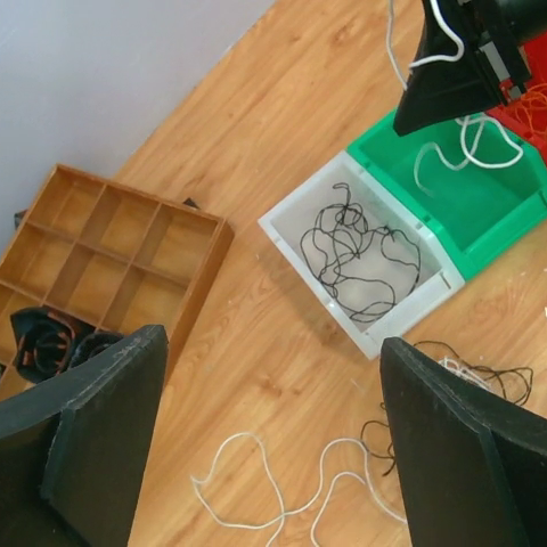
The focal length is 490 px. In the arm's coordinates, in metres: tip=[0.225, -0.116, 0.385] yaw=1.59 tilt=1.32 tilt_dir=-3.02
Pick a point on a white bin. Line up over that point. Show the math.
White bin: pixel (287, 221)
Where the gripper would land: (420, 451)
Gap right in the image ~ -0.110 m
Gap up in the image ~ 0.237 m
Image right, in the arm's axes = (cos(yaw), sin(yaw)) = (cos(1.59), sin(1.59)) = (-0.019, 1.000)
Image up, in the arm's axes = (-sin(yaw), cos(yaw)) = (-1.000, -0.019)
Move = gap right * image right + gap up * image up = -0.110 * (-0.019, 1.000) + 0.237 * (-1.000, -0.019) = (-0.235, -0.115) m
Goal = tip + move = (0.225, -0.116) + (-0.235, -0.115) = (-0.010, -0.231) m
Length of the move = sqrt((-0.235)**2 + (-0.115)**2) = 0.262 m
Lined up before moving (within 0.02 m)? 0.262 >= 0.02, so no
